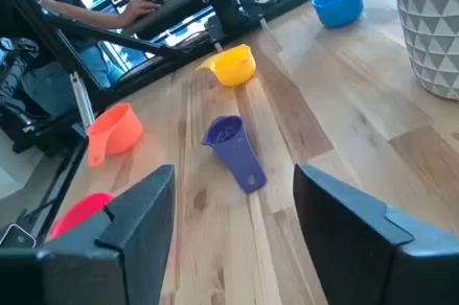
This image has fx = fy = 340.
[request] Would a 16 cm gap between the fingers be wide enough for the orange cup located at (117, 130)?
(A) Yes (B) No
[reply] A
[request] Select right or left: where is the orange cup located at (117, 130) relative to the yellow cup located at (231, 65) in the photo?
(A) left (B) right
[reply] A
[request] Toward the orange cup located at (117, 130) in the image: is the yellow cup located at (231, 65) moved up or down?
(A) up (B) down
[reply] B
